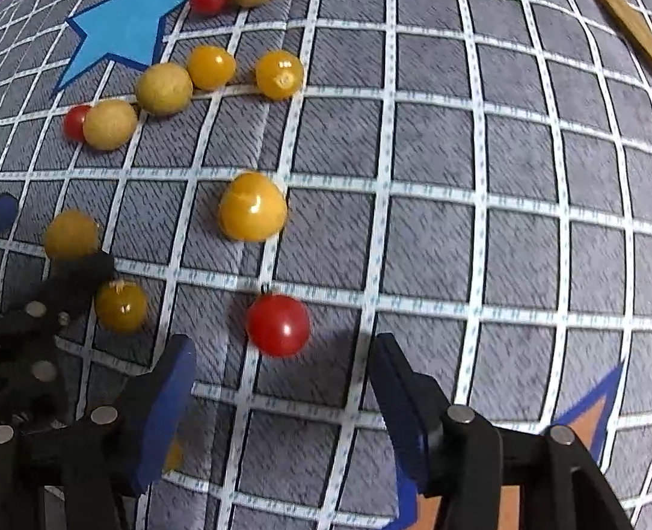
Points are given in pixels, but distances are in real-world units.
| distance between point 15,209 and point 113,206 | 7.2 cm. |
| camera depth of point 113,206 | 14.8 cm. |
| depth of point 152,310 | 13.7 cm. |
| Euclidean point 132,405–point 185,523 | 9.0 cm. |
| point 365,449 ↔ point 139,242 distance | 12.3 cm. |
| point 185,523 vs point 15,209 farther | Point 15,209. |
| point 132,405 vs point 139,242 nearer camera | Point 132,405. |
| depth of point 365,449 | 12.2 cm. |
